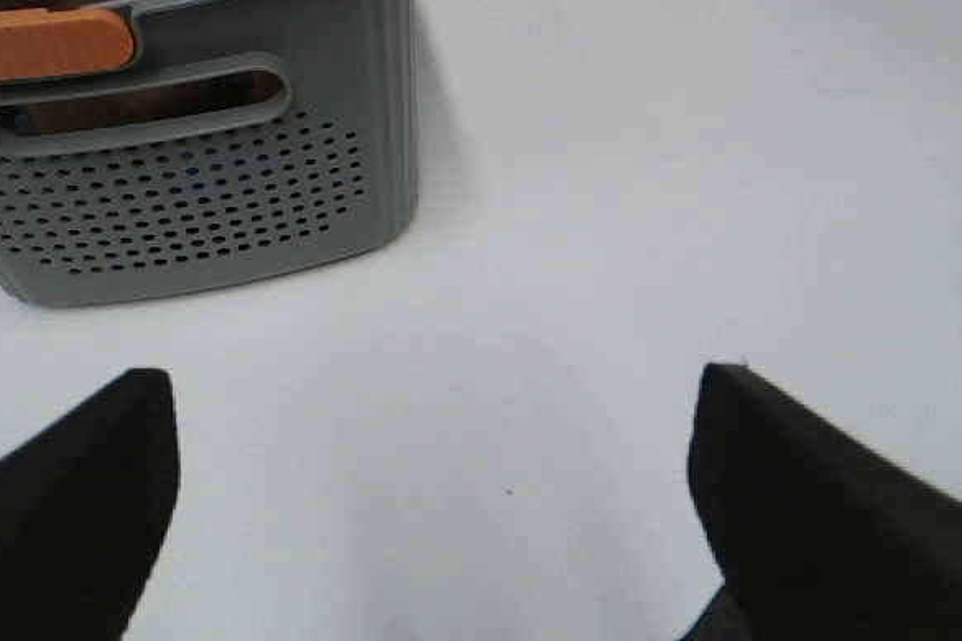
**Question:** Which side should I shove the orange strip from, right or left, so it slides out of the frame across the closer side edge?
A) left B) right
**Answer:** B

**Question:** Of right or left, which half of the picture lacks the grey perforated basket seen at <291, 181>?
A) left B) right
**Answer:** B

